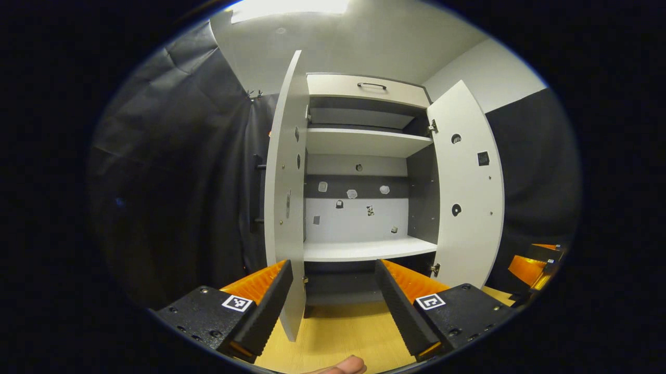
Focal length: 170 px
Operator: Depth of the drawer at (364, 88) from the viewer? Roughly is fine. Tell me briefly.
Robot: Measured from the camera, the drawer at (364, 88) is 50 centimeters away.
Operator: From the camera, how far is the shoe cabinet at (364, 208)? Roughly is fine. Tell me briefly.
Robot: The shoe cabinet at (364, 208) is at a depth of 76 centimeters.
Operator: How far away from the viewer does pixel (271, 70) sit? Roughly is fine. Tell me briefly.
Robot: Relative to the camera, pixel (271, 70) sits at a depth of 123 centimeters.
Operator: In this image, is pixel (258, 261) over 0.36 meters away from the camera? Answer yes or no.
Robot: yes
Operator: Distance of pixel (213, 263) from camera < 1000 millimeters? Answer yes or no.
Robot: yes
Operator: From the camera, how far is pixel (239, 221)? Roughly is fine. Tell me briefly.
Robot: The range from the camera to pixel (239, 221) is 84 centimeters.
